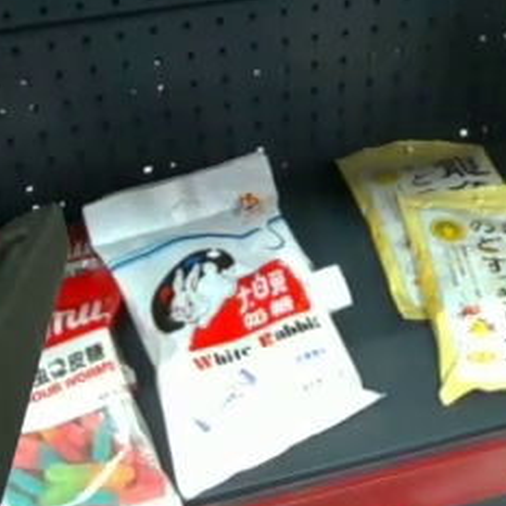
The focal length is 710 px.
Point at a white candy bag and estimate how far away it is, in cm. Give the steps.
Location: (231, 331)
Endpoints: (145, 351), (344, 282)
Span in pixels = sqrt((344 - 145)**2 + (351 - 282)**2) = 211 px
True span ~ 14.8 cm
Distance = focal length * true span / span in pixels = 710 * 14.8 / 211 = 49.8 cm
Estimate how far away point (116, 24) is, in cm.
52.0
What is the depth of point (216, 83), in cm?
57.2
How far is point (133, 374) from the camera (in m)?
0.483
